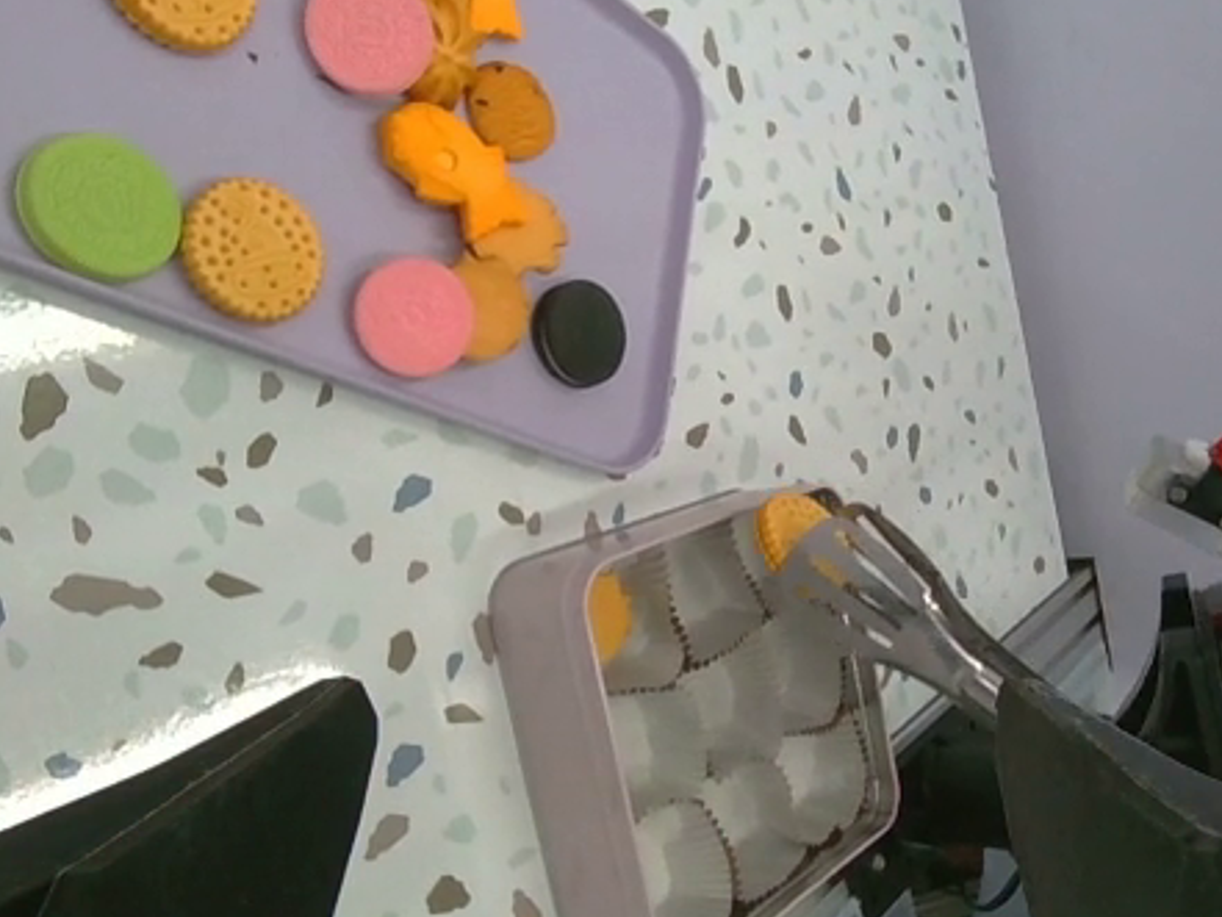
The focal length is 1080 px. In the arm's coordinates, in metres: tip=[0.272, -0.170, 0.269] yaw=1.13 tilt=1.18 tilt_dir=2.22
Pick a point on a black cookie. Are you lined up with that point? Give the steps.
Black cookie: pixel (574, 328)
Going straight down, the gripper lands at: (57, 668)
Offset right in the picture: about 0.185 m
Offset up in the picture: about 0.144 m
Picture right, in the arm's axes = (cos(yaw), sin(yaw)) = (cos(1.13), sin(1.13)) = (0.427, 0.904)
Picture up, in the arm's axes = (-sin(yaw), cos(yaw)) = (-0.904, 0.427)
Move = offset right * picture right + offset up * picture up = 0.185 * (0.427, 0.904) + 0.144 * (-0.904, 0.427) = (-0.051, 0.229) m
Target = tip + move = (0.272, -0.170) + (-0.051, 0.229) = (0.221, 0.059) m
Length of the move = sqrt((-0.051)^2 + 0.229^2) = 0.235 m
Lined up (within 0.02 m)? 0.235 >= 0.02, so no
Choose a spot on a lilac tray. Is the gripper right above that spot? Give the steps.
Lilac tray: pixel (9, 51)
Going straight down, the gripper lands at: (57, 668)
Offset right in the picture: about -0.027 m
Offset up in the picture: about 0.182 m
Picture right, in the arm's axes = (cos(yaw), sin(yaw)) = (cos(1.13), sin(1.13)) = (0.427, 0.904)
Picture up, in the arm's axes = (-sin(yaw), cos(yaw)) = (-0.904, 0.427)
Move = offset right * picture right + offset up * picture up = -0.027 * (0.427, 0.904) + 0.182 * (-0.904, 0.427) = (-0.176, 0.053) m
Target = tip + move = (0.272, -0.170) + (-0.176, 0.053) = (0.096, -0.117) m
Length of the move = sqrt((-0.176)^2 + 0.053^2) = 0.184 m
Lined up (within 0.02 m)? 0.184 >= 0.02, so no
